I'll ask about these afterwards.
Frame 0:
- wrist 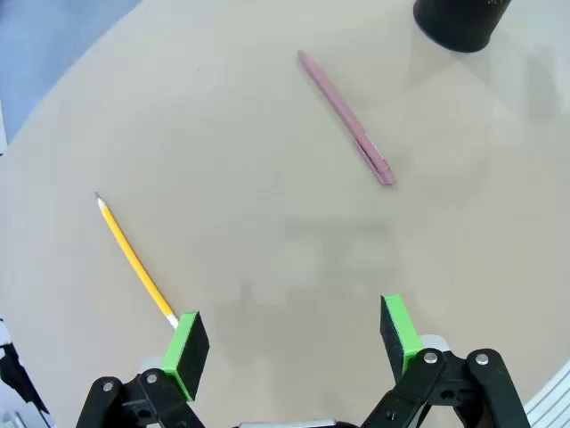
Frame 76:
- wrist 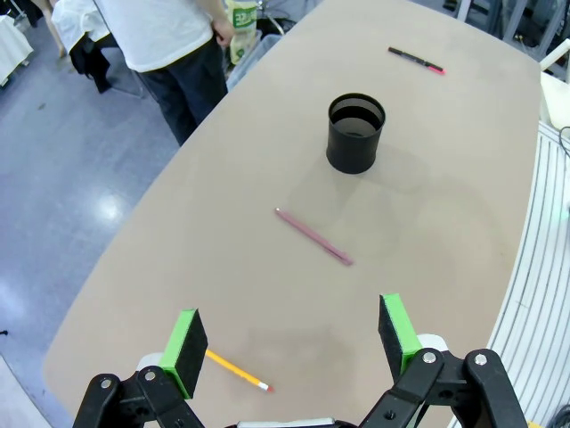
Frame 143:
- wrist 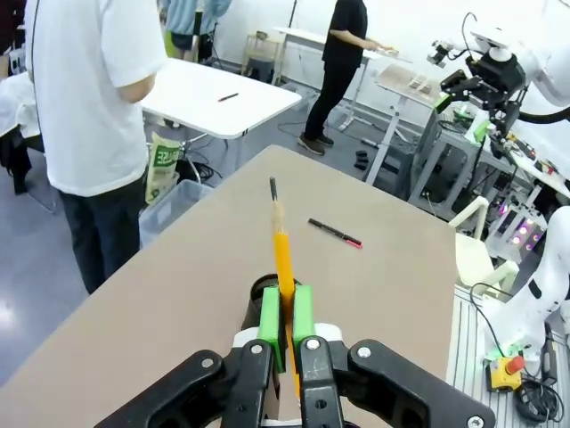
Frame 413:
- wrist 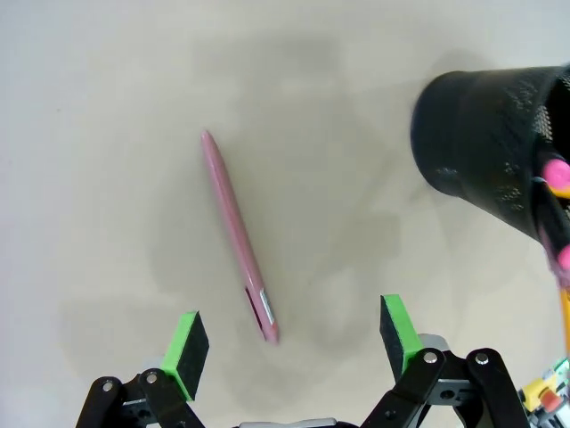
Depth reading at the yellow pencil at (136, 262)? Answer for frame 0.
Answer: About 27 centimeters.
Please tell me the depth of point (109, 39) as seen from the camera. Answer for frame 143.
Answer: About 51 centimeters.
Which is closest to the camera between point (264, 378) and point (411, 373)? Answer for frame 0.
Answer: Point (411, 373).
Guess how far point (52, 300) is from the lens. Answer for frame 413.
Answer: About 19 centimeters.
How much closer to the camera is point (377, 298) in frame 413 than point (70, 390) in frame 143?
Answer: 12 centimeters.
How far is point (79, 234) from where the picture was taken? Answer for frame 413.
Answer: About 18 centimeters.
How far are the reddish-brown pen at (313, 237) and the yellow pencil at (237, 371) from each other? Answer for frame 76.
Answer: About 22 centimeters.
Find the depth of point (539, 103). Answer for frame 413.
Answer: About 8 centimeters.
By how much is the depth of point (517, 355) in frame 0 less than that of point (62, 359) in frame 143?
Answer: 15 centimeters.
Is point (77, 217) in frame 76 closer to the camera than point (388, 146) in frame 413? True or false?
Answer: False.
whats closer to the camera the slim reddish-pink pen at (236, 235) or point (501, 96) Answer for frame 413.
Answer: Point (501, 96).
